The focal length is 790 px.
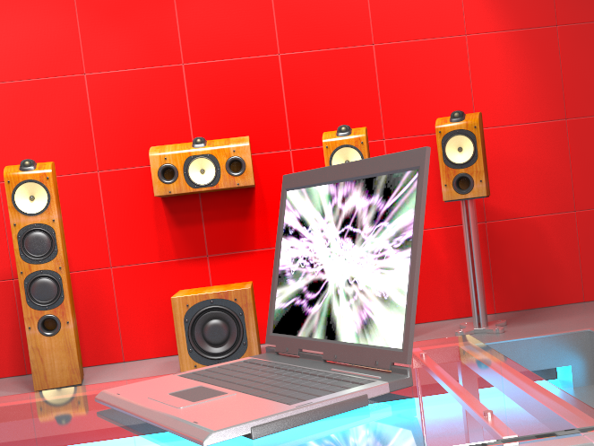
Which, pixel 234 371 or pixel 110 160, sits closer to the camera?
pixel 234 371

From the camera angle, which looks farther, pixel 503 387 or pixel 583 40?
pixel 583 40

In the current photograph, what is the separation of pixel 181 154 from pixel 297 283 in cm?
289

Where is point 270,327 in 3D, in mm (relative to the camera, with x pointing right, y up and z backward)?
(-40, -157, -1200)

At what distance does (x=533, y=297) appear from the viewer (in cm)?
426

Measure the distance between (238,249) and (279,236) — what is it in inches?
118

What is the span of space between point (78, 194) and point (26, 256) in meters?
0.64

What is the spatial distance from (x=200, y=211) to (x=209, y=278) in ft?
1.17

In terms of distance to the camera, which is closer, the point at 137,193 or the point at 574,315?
the point at 574,315

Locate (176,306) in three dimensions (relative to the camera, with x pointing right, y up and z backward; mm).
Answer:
(-537, -375, -3582)

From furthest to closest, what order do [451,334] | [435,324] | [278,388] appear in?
[435,324] → [451,334] → [278,388]

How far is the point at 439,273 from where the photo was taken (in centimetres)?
424

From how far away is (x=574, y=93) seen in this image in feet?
14.0

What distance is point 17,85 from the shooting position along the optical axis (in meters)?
4.16

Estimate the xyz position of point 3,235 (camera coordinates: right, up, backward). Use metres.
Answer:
(-1.50, -0.07, -4.16)

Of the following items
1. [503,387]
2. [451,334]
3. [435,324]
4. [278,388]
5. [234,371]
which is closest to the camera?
[503,387]

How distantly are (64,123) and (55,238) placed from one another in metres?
0.79

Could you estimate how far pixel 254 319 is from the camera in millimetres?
3610

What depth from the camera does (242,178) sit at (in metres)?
3.97

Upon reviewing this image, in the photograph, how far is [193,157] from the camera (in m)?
3.96

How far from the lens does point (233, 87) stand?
4.19 m

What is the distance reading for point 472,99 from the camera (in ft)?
13.9

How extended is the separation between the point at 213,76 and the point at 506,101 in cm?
156
